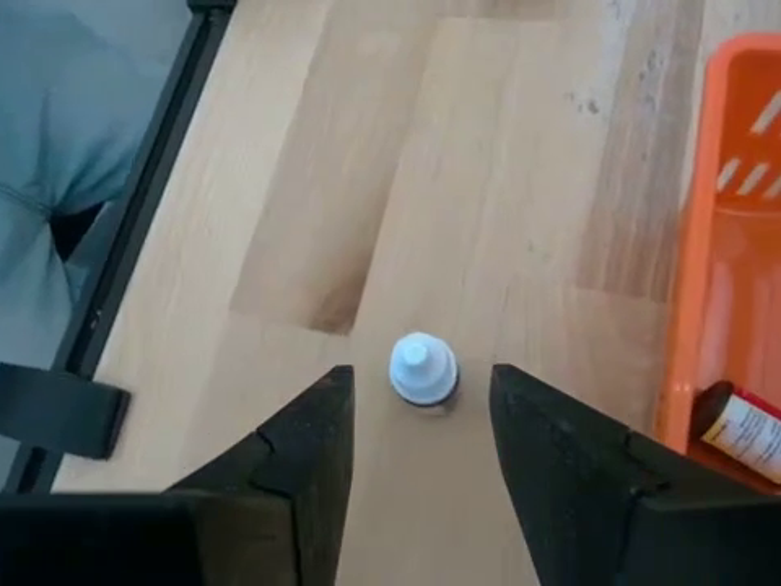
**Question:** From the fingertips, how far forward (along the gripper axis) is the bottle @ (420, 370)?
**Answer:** 1.6 centimeters.

